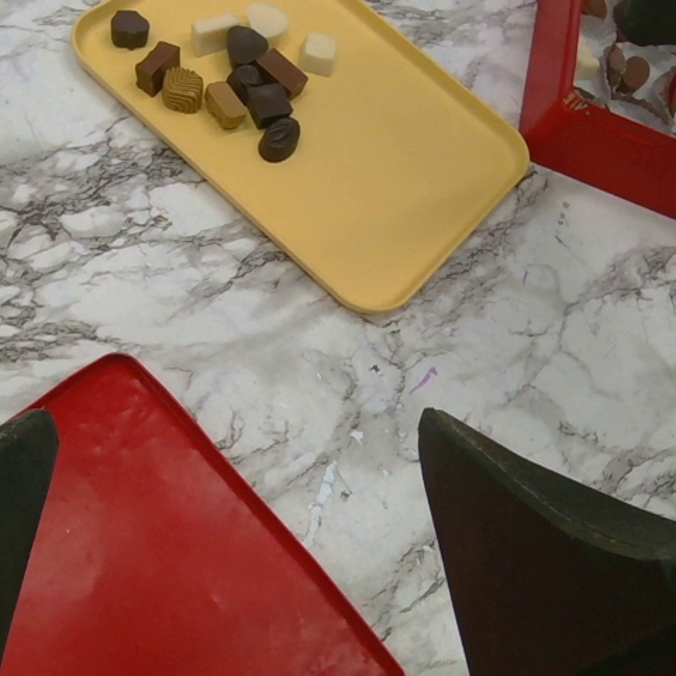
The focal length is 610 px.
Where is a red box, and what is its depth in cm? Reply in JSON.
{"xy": [634, 161], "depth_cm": 45.7}
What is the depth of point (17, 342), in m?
0.35
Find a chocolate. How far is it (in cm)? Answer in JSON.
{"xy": [161, 59], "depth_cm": 42.1}
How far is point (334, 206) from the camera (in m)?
0.43
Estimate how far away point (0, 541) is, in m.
0.12
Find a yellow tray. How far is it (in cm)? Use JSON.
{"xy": [410, 161], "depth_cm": 45.7}
